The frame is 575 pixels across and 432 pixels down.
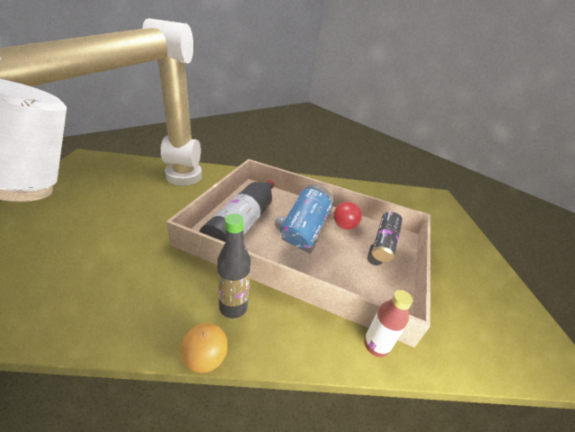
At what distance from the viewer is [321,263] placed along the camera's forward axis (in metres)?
0.73

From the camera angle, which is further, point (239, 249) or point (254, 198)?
point (254, 198)

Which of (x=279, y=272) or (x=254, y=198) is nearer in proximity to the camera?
(x=279, y=272)

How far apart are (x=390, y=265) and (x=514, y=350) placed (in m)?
0.30

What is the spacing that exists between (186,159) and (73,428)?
102.6 centimetres

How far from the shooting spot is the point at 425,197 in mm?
1071

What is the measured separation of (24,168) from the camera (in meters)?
0.35

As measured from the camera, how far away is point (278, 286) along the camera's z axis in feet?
2.11

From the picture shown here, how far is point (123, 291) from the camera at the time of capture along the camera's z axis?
60.2 cm

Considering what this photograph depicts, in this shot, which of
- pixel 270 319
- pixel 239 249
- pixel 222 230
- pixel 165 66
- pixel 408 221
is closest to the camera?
pixel 239 249

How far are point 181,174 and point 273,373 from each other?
0.67 m

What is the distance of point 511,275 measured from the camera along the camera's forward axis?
2.566ft

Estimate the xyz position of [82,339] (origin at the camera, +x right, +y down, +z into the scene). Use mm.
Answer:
(-366, 220, 513)

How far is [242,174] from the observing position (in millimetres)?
959

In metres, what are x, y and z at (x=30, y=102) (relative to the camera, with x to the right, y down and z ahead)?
(-0.290, -0.128, 0.324)

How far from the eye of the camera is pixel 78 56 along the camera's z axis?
0.58 meters

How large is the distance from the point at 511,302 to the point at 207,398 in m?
1.09

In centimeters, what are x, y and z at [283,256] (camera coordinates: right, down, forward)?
(-1.0, 10.2, 73.5)

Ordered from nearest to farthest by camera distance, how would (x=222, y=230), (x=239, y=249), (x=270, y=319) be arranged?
(x=239, y=249)
(x=270, y=319)
(x=222, y=230)

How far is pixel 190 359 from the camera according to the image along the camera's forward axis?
0.46 meters

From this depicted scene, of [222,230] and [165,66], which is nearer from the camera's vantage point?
[222,230]

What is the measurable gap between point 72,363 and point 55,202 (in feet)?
1.70

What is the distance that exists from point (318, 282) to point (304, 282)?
0.03 meters
